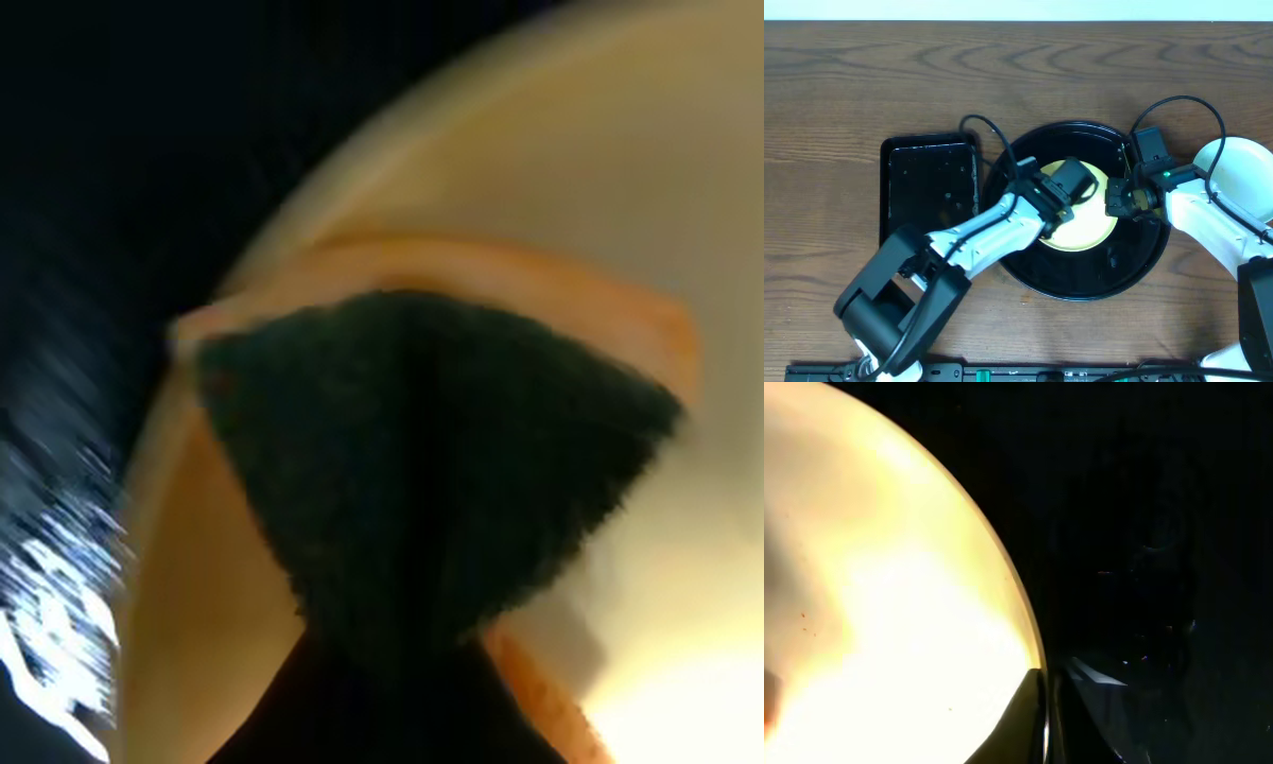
Looking at the tray floor at pixel (x=1195, y=594) and the plate at pixel (x=866, y=573), what sits nearer the lens is the tray floor.
Looking at the surface at (x=962, y=687) and the surface at (x=1133, y=400), what sits nearer the lens is the surface at (x=1133, y=400).
Measured from the camera, the surface at (x=952, y=679) is 117 millimeters away.
